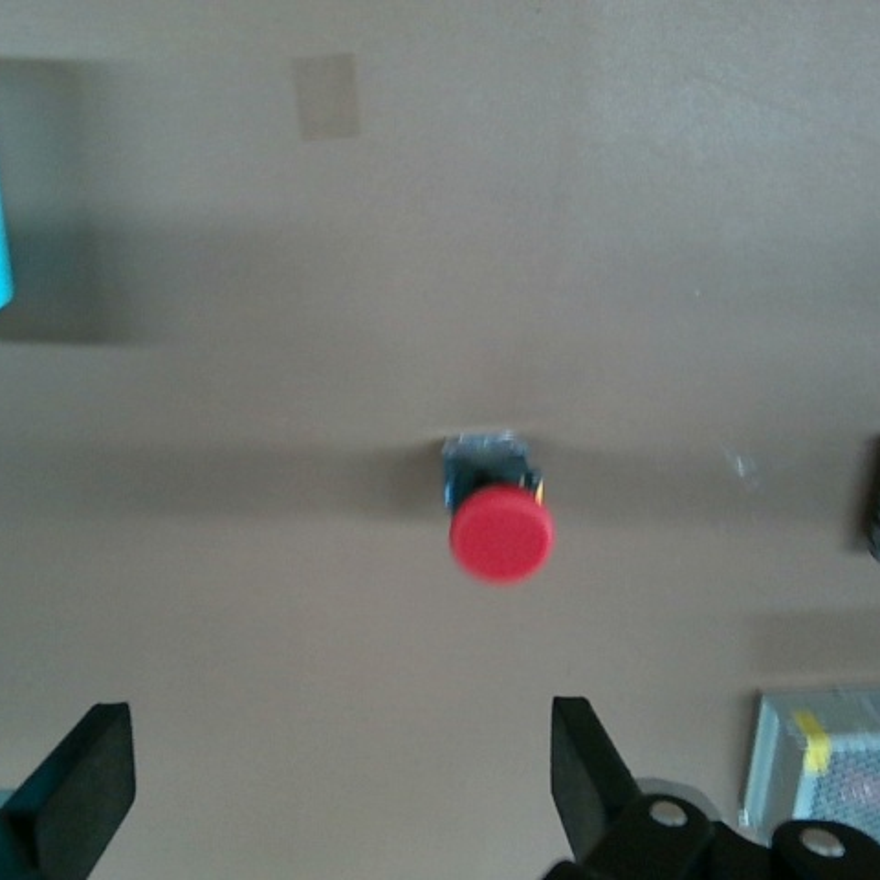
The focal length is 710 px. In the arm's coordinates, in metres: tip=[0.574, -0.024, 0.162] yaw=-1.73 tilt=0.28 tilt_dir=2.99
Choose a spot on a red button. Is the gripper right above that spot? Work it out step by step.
Red button: at (501, 530)
Spot straight below the gripper: (366, 445)
Gap right in the image ≈ 0.051 m
Gap up in the image ≈ -0.005 m
Image right, in the arm's axes = (cos(yaw), sin(yaw)) = (cos(-1.73), sin(-1.73)) = (-0.159, -0.987)
Image up, in the arm's axes = (-sin(yaw), cos(yaw)) = (0.987, -0.159)
Move = gap right × image right + gap up × image up = 0.051 × (-0.159, -0.987) + (-0.005) × (0.987, -0.159) = (-0.013, -0.050) m
Target = tip + move = (0.574, -0.024) + (-0.013, -0.050) = (0.561, -0.074) m
Length of the move = √((-0.013)² + (-0.050)²) = 0.052 m
Lined up (within 0.02 m)? 0.052 ≥ 0.02, so no
